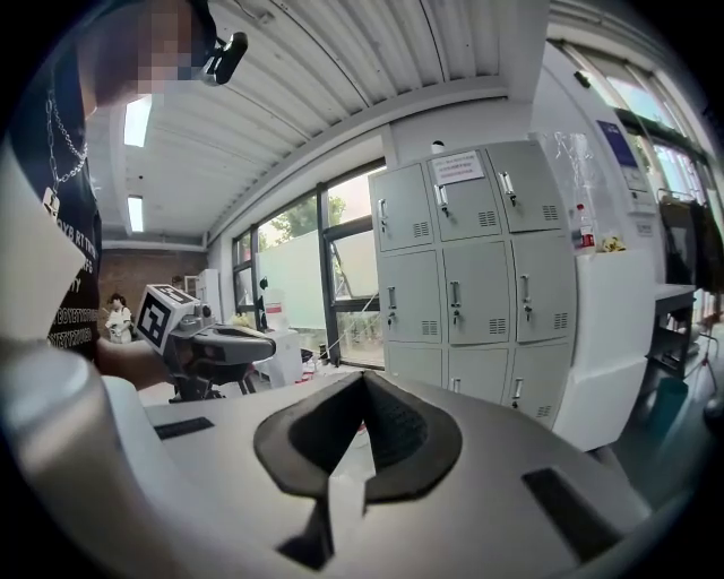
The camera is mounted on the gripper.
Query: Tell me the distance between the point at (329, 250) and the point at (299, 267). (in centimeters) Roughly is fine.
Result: 58
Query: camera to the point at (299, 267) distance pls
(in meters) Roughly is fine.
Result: 2.25
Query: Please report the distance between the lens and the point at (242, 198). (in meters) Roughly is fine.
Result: 2.26
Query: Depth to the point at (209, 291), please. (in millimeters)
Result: 2777
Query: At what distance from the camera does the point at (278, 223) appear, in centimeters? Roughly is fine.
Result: 248
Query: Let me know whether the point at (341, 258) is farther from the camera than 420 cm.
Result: no
